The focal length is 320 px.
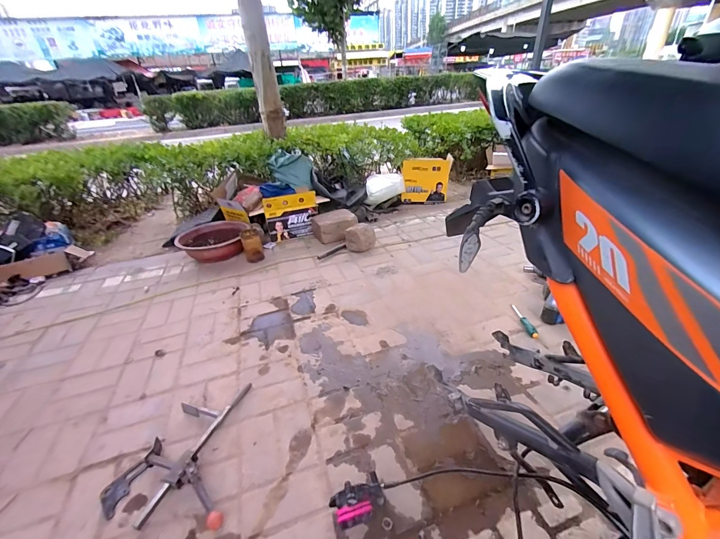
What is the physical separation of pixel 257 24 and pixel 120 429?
232.5cm

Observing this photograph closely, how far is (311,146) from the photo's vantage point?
237.9cm

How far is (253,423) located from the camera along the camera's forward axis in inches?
34.72

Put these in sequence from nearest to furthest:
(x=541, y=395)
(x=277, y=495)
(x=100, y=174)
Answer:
(x=277, y=495)
(x=541, y=395)
(x=100, y=174)

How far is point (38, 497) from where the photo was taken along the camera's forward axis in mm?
722

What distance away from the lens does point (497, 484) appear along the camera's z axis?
726mm

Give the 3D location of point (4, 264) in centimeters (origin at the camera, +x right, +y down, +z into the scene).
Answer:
(-153.2, -2.3, 139.1)

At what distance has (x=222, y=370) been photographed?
1052 mm

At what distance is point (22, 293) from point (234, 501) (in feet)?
4.524

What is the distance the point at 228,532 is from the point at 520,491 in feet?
2.033

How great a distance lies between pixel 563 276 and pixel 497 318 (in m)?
0.937

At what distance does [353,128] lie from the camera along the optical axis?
2.735 m

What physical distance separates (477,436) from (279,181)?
1.706 meters

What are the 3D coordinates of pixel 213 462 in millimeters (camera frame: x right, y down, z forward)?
(-356, 469, 783)

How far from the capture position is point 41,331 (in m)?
1.207

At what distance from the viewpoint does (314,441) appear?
827mm

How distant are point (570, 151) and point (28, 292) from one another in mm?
1943

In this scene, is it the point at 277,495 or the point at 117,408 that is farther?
the point at 117,408

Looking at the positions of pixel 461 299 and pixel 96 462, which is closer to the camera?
pixel 96 462

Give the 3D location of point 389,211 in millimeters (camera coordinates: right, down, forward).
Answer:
(207, -409, 2284)

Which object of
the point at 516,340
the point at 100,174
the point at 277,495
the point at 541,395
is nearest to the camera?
the point at 277,495

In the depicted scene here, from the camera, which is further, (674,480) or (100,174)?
(100,174)

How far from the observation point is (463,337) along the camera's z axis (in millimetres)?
1134
